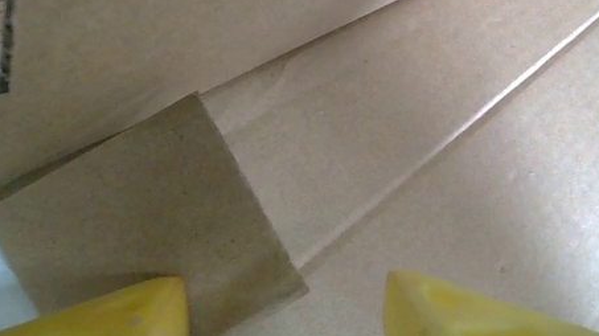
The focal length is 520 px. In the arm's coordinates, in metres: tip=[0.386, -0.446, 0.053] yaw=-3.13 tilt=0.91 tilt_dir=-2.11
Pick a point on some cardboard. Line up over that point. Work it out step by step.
Cardboard: at (156, 203)
Going straight down, the gripper lands at: (266, 298)
Offset right in the picture: about -0.017 m
Offset up in the picture: about 0.019 m
Picture right, in the arm's axes = (cos(yaw), sin(yaw)) = (cos(-3.13), sin(-3.13)) = (-1.000, -0.012)
Picture up, in the arm's axes = (-sin(yaw), cos(yaw)) = (0.012, -1.000)
Move = offset right * picture right + offset up * picture up = -0.017 * (-1.000, -0.012) + 0.019 * (0.012, -1.000) = (0.017, -0.019) m
Goal = tip + move = (0.386, -0.446) + (0.017, -0.019) = (0.403, -0.465) m
Distance to move = sqrt(0.017^2 + (-0.019)^2) = 0.025 m
Lined up to begin with (within 0.02 m)? 0.025 >= 0.02, so no
